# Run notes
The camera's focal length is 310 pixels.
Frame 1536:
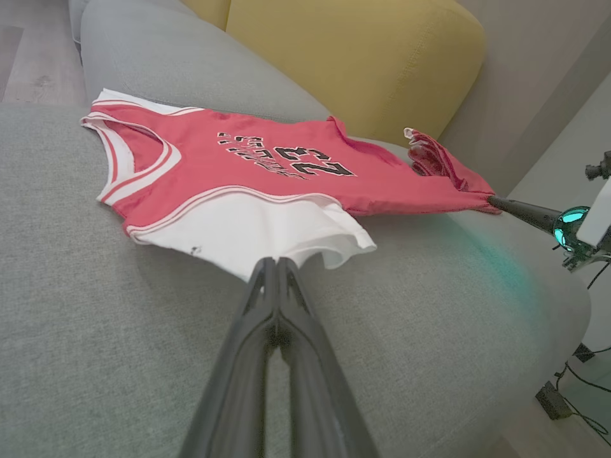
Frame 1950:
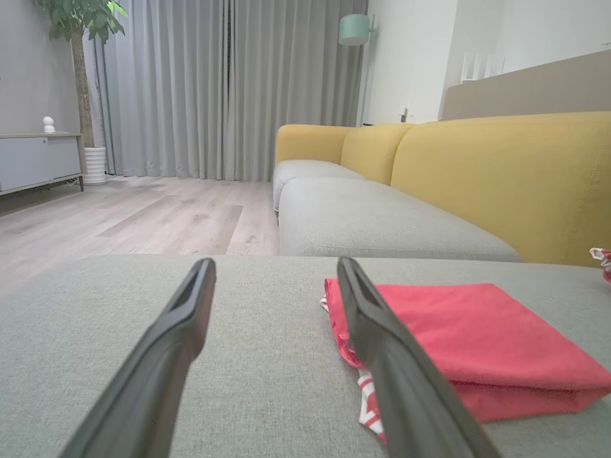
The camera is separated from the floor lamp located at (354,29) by 115.8 inches.
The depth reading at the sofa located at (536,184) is 32.4 inches.
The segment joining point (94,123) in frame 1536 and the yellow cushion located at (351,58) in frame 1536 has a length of 29.6 inches.
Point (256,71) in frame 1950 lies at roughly 135.5 inches from the camera.
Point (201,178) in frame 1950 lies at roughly 144.1 inches from the camera.
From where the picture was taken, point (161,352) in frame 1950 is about 2.5 inches away.
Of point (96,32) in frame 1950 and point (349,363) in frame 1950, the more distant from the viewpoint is point (96,32) in frame 1950.
